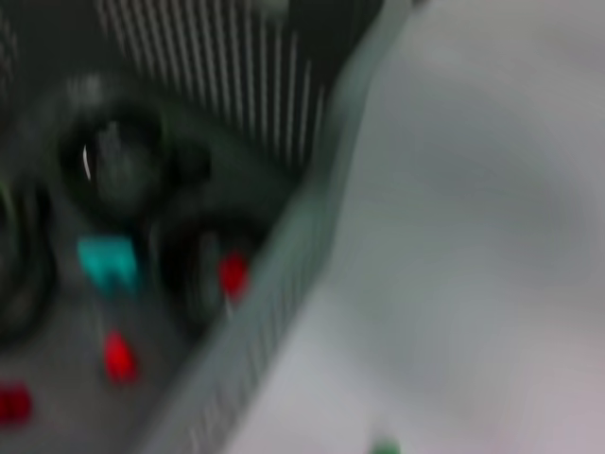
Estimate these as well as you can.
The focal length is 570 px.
Q: How far is point (536, 183) from where the picture was taken (millimeters)?
A: 410 mm or so.
Q: Calculate the distance from point (490, 265) to point (536, 183). Give it in millimeters.
A: Somewhere around 75 mm.
Q: For point (283, 264) and point (49, 393), which is farther from the camera?
A: Farther: point (49, 393)
Q: Please determine whether point (230, 76) is closer to the camera than point (390, 140). (yes/no)
A: Yes.
Q: Where along the depth axis is point (490, 265), counting from the camera (millimeters)?
A: 384 mm.
Q: What distance separates point (283, 264) from point (49, 393) (millimeters)?
A: Looks like 203 mm.
Q: How far off is point (60, 125) from whoever took this picture (millimeters)?
A: Close to 413 mm.
